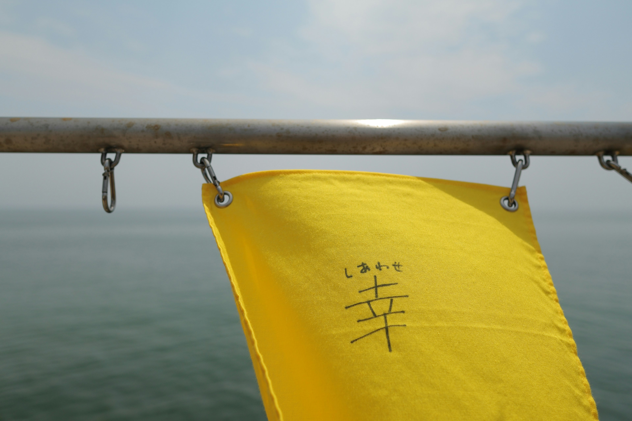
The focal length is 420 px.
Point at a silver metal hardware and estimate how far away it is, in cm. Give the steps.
Pixel: (109, 179)
Endpoints: (108, 213), (115, 149)
Size in the image = √((115 − 108)² + (213 − 149)²) = 64 px
Physical size ≈ 7.3 cm
Depth = focal length × physical size / size in the image = 420 × 7.3 / 64 = 47.9 cm
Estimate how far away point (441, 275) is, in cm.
41.7
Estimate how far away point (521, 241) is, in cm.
47.6
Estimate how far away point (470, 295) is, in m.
0.412
